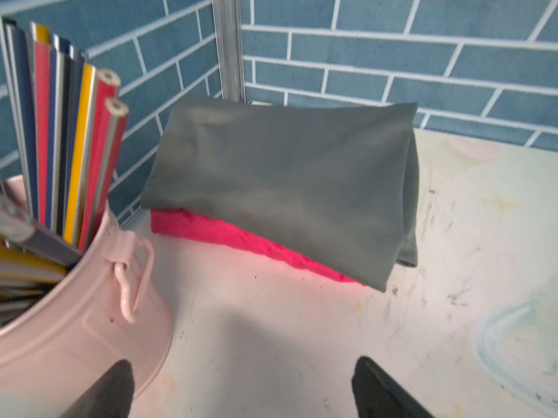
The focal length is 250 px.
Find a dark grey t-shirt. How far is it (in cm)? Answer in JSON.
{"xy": [280, 187], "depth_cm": 20.7}
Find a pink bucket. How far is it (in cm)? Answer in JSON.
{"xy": [63, 340], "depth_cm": 10.8}
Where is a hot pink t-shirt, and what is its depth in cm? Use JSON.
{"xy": [241, 236], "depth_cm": 22.6}
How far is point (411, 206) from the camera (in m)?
0.21
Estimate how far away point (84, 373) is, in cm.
12.6
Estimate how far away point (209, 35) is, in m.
0.40
